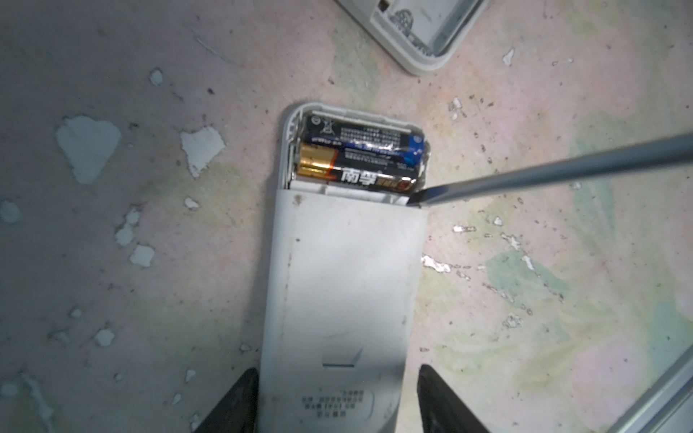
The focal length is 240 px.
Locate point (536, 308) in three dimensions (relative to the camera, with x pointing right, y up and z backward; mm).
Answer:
(97, -32, -117)

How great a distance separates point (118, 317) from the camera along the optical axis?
0.287 ft

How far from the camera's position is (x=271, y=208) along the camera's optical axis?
0.09 meters

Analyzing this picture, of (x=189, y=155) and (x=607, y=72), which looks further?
(x=607, y=72)

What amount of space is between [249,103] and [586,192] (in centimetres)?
15.5

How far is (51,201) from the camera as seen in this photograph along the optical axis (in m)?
0.08

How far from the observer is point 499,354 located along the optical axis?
11.6 cm

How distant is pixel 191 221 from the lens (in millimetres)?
88

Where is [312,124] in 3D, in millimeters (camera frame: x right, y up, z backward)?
(-9, 35, -81)

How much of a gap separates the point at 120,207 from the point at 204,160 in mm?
32

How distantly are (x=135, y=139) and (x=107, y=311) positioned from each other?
58 mm

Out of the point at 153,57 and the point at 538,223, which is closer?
the point at 153,57

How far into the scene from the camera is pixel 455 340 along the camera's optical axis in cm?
11.2

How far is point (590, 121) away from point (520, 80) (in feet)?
0.13

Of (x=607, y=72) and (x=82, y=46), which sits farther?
(x=607, y=72)

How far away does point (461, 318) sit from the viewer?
4.37 inches

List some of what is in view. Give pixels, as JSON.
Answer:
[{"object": "white remote control", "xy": [338, 285]}]

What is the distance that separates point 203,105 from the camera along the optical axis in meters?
0.09
